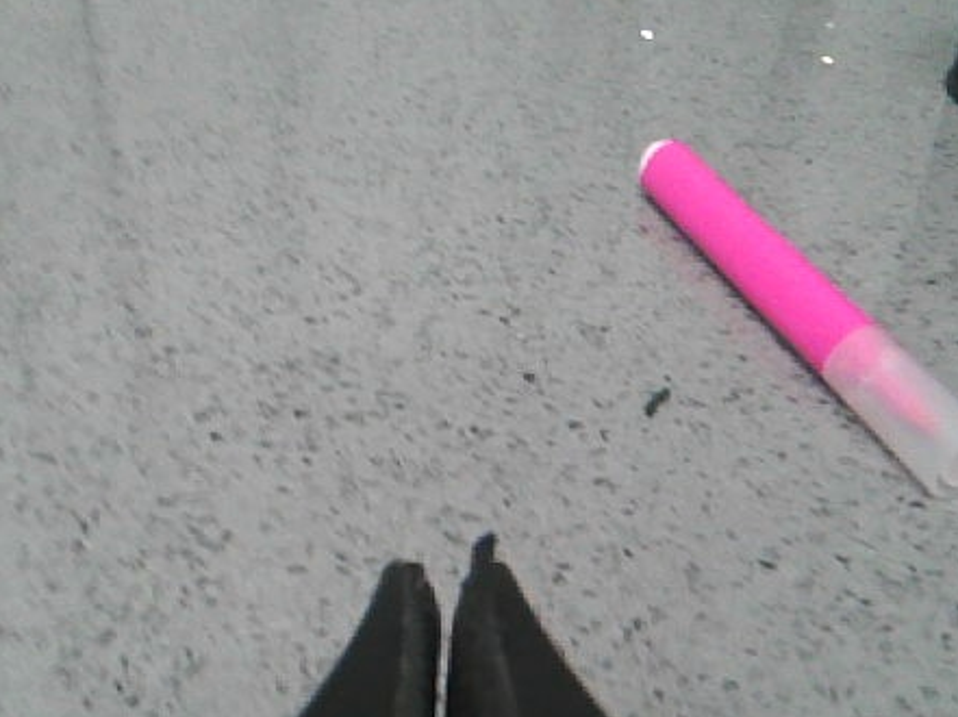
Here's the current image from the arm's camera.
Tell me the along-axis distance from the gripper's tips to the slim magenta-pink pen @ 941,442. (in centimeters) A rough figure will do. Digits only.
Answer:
8
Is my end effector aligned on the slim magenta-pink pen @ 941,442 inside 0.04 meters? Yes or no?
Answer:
no
